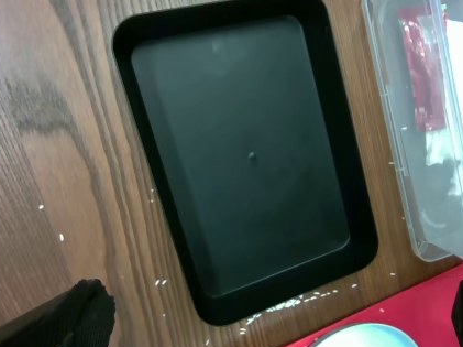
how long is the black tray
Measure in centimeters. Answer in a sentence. A ruler laid along the black tray would read about 28.6 centimeters.
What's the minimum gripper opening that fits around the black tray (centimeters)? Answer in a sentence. The breadth of the black tray is about 19.6 centimeters.
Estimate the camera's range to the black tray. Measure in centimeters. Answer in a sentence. The black tray has a depth from the camera of 34.1 centimeters.
